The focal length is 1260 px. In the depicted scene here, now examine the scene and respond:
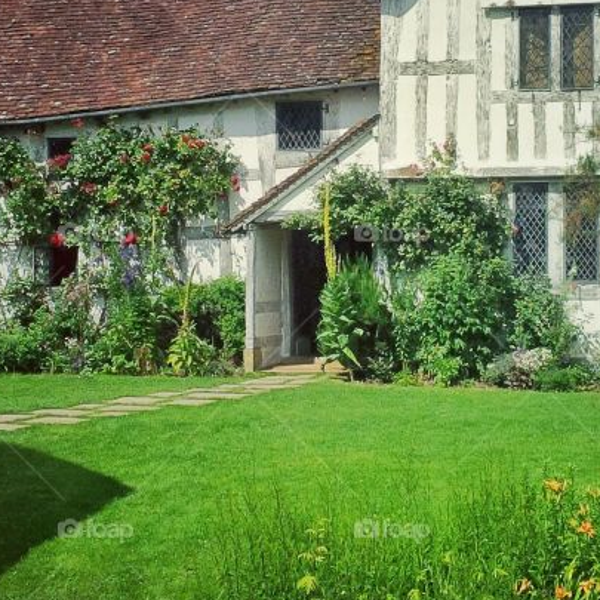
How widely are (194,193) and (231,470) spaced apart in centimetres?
933

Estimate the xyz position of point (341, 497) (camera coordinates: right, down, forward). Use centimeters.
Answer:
(29, 134, 876)

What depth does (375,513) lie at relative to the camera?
7.37m

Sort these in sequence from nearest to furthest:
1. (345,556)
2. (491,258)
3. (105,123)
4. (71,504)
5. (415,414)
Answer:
(345,556)
(71,504)
(415,414)
(491,258)
(105,123)

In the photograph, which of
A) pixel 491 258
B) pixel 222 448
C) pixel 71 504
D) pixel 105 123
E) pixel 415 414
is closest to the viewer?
pixel 71 504

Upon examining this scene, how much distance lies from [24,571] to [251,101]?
470 inches

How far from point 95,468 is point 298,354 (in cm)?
897

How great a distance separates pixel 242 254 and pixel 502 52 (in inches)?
194

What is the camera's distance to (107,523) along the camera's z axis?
8392mm

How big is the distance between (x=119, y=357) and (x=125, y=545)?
10320mm

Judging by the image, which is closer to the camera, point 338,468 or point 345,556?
point 345,556

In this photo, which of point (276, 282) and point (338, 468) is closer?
point (338, 468)

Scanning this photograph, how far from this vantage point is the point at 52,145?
2014cm

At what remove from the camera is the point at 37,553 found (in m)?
7.83

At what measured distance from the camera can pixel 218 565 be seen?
21.7 ft

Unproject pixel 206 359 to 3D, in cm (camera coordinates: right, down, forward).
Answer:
(-129, 81, 1776)

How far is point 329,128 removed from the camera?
59.9ft

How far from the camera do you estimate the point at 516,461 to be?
10.0 metres

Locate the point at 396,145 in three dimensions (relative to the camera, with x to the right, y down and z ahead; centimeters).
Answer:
(131, -210, 1702)

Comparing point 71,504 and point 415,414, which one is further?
point 415,414

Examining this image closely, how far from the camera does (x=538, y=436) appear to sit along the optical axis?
11.2 metres

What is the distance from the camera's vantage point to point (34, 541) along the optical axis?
807 centimetres

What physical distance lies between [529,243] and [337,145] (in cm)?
294
